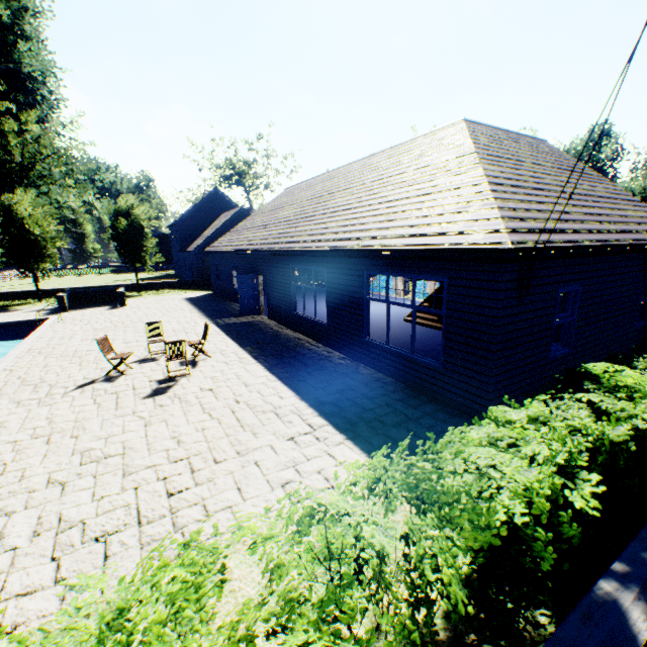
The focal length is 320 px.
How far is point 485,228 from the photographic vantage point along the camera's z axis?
20.1 feet

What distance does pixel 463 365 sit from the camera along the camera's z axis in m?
6.79

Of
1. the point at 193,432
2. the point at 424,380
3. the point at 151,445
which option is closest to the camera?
the point at 151,445

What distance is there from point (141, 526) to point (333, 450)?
3023 millimetres

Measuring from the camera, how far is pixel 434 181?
9086 millimetres

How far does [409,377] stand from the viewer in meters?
8.23

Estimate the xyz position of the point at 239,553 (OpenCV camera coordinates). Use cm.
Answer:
(-101, 275, 387)

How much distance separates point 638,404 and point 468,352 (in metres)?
3.13

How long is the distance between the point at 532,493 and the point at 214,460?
15.7ft

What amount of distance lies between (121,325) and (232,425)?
1251cm

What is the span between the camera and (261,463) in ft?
18.0

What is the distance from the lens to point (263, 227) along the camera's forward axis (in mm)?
18875

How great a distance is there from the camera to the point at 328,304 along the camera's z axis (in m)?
11.3

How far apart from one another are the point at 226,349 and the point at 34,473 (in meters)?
6.71

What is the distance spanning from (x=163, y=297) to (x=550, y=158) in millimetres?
24852

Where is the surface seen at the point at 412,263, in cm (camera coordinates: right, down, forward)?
(211, -142, 762)

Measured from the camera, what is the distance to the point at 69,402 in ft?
25.8

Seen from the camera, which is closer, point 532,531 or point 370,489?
point 532,531

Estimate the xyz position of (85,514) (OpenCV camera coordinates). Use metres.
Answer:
(-3.31, 2.65, 4.50)

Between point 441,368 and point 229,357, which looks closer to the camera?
point 441,368

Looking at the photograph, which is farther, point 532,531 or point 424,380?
point 424,380

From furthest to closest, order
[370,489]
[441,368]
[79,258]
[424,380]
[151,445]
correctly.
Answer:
1. [79,258]
2. [424,380]
3. [441,368]
4. [151,445]
5. [370,489]

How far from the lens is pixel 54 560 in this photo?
12.6ft
